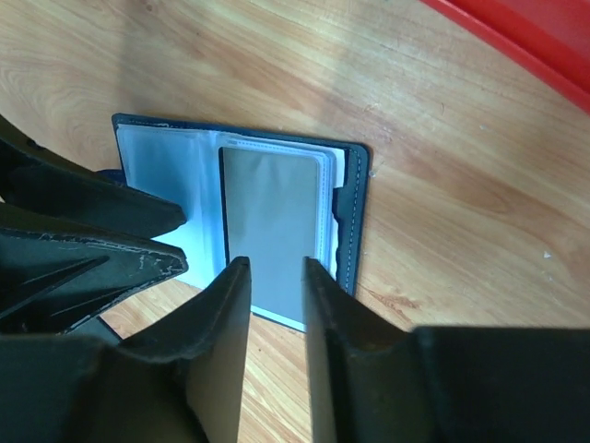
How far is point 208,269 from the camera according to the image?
0.741 ft

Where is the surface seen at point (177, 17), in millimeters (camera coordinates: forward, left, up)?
(190, 58, 100)

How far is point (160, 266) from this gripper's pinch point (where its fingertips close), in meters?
0.056

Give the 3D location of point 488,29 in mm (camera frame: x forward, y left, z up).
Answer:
(100, -48, 48)

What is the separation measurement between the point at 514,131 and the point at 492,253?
45 millimetres

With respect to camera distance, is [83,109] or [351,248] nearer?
[351,248]

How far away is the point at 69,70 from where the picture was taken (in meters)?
0.251

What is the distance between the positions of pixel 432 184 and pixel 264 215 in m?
0.079

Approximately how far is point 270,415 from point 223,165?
6.72 inches

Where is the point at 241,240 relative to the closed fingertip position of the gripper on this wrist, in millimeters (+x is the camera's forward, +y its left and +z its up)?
(56, 15, 7)

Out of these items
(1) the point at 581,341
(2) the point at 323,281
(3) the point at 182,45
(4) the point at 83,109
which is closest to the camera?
(1) the point at 581,341

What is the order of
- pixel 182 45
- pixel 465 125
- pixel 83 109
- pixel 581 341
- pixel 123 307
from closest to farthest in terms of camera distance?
pixel 581 341
pixel 465 125
pixel 182 45
pixel 83 109
pixel 123 307

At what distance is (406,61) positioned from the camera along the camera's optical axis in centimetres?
14.4

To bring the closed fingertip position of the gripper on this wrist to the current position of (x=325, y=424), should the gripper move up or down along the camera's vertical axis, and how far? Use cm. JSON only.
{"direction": "down", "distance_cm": 2.4}

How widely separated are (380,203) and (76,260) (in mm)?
130

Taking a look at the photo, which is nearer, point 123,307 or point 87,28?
point 87,28

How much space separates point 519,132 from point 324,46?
78 millimetres

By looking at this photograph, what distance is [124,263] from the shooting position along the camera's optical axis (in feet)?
0.559

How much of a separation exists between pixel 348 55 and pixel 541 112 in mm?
70

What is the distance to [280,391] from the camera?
0.809 ft

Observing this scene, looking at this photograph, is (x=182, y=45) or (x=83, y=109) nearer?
(x=182, y=45)

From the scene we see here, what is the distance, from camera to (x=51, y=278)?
0.160 meters

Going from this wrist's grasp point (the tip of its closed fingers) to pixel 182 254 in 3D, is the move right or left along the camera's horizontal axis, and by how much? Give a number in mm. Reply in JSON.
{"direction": "left", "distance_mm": 39}

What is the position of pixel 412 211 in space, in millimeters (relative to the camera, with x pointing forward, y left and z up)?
(162, -47, 4)

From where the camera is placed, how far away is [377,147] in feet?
0.526

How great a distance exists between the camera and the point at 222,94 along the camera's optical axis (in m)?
0.192

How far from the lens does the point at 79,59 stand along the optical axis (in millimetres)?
242
